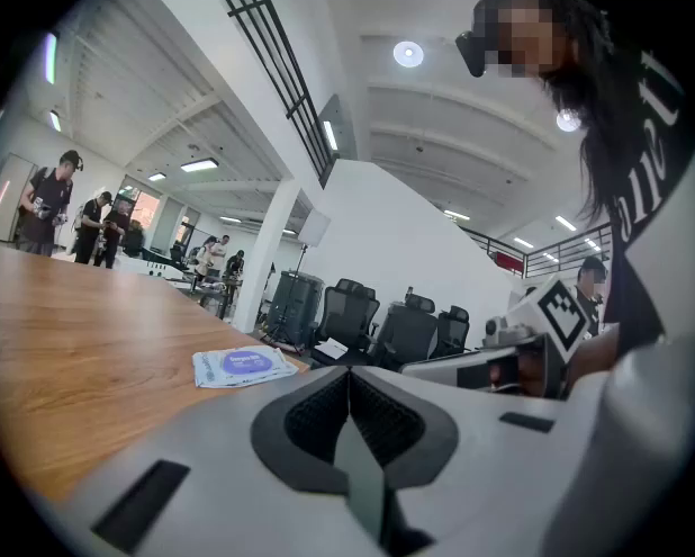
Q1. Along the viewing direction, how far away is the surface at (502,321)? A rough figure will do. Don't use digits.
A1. fourteen centimetres

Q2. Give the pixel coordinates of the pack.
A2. (242,365)

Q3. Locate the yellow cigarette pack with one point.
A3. no yellow cigarette pack visible

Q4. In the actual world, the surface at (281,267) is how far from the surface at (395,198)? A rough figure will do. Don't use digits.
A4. two hundred ninety-seven centimetres

